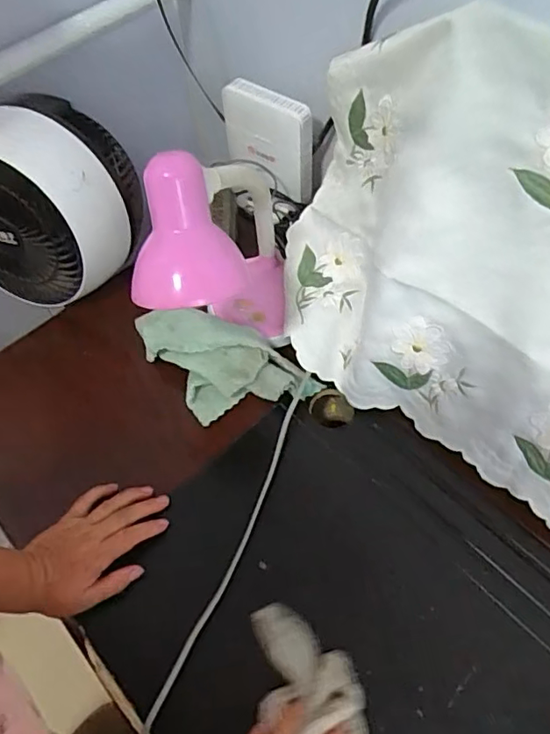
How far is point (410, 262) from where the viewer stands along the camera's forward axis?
563 mm

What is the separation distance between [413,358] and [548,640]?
0.29m

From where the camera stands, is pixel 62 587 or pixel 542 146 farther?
pixel 62 587

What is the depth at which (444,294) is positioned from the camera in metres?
0.56

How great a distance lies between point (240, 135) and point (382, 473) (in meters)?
0.50

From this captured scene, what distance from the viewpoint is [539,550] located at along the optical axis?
0.57m

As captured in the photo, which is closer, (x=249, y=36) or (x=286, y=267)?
(x=286, y=267)

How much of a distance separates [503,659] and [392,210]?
1.449 ft

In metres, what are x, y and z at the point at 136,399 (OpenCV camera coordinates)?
(-0.171, 0.040, 0.693)

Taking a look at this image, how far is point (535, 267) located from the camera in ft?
1.67

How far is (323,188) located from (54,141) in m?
0.32

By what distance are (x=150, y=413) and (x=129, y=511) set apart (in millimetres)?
130

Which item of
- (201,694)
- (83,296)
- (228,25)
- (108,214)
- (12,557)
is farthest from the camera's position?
(228,25)

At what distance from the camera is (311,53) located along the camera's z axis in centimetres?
106.3

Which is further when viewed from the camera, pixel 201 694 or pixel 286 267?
pixel 286 267

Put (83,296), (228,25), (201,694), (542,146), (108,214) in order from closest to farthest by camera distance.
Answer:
1. (542,146)
2. (201,694)
3. (108,214)
4. (83,296)
5. (228,25)

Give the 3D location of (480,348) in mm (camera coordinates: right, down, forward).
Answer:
(201, -18, 558)

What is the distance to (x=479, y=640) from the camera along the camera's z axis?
0.55 m

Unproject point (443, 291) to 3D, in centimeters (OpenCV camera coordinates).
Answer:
(16.6, -7.4, 55.7)

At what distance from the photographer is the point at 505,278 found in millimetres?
524

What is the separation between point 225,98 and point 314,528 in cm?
56.8

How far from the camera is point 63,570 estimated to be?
545mm

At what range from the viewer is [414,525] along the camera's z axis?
61.2cm
